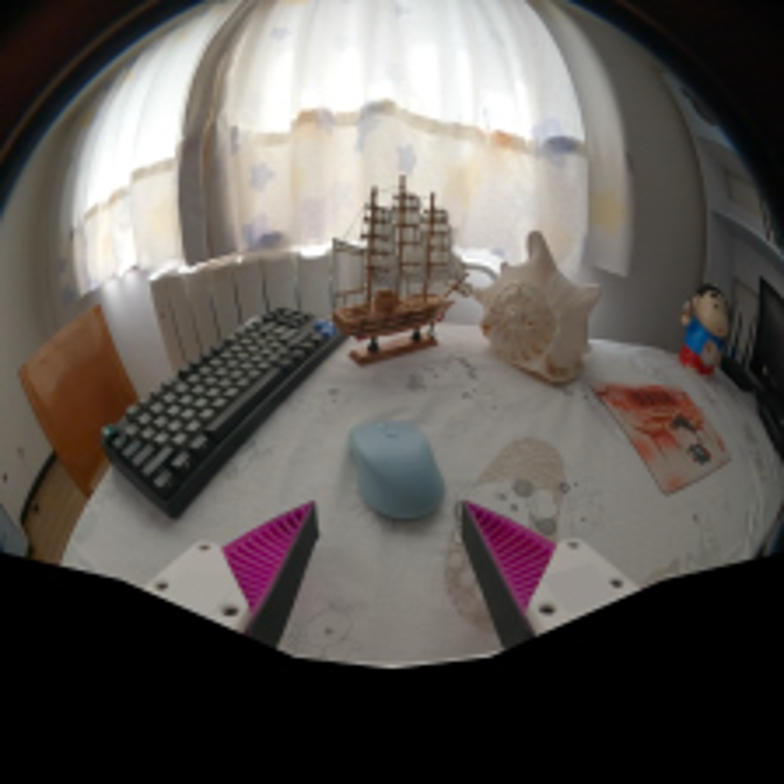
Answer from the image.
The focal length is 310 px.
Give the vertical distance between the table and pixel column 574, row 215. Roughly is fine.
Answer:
about 24 cm
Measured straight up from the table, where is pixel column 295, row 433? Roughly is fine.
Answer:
about 0 cm
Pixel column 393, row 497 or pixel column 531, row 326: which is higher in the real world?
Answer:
pixel column 531, row 326
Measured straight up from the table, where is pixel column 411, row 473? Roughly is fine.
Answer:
about 3 cm
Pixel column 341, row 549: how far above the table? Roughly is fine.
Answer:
about 0 cm
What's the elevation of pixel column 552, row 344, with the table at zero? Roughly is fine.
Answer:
about 5 cm
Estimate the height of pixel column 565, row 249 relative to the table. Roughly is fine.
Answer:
about 16 cm
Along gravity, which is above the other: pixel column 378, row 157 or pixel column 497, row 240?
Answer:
pixel column 378, row 157
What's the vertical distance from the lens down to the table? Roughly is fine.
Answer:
about 19 cm
